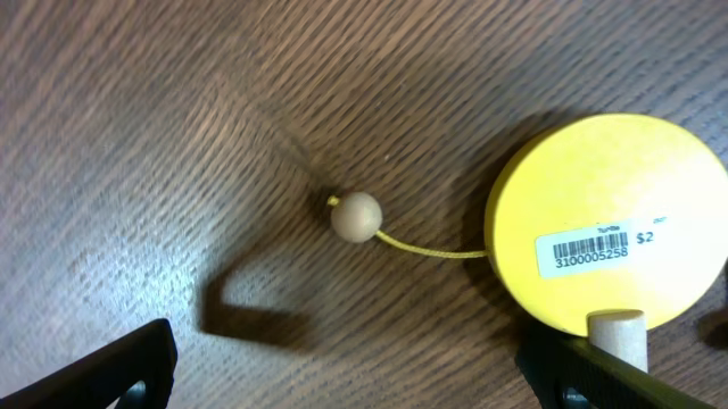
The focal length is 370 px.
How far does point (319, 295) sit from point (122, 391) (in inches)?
1.85

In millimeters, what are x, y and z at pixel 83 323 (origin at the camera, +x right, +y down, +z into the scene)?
(-82, 36, 109)

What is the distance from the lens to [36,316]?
110 mm

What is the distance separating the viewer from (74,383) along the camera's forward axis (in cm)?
6.1

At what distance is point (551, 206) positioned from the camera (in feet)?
0.266

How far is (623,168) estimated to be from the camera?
0.255 ft

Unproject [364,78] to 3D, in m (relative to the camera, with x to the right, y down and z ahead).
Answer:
(0.001, -0.029, 0.087)

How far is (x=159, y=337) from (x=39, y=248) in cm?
5.2

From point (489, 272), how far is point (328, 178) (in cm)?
4.8

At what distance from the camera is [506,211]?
0.271 ft

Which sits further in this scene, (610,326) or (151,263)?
(151,263)

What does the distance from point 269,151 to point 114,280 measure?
60 millimetres

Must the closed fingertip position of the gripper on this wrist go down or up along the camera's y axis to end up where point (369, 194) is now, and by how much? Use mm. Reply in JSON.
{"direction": "up", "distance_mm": 37}

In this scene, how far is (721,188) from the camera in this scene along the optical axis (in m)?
0.076

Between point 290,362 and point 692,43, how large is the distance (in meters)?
0.125

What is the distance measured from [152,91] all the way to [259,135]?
0.096ft

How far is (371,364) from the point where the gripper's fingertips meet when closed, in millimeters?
14

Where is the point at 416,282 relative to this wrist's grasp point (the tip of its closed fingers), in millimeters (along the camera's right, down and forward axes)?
(15, -14, 2)

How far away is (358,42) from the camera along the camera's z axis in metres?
0.085

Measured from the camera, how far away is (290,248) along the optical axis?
0.098 metres

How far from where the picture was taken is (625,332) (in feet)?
0.267

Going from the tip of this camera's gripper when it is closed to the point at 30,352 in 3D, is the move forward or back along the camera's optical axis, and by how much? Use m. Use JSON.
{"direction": "forward", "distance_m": 0.018}

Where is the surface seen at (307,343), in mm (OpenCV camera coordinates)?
(-15, 40, 104)
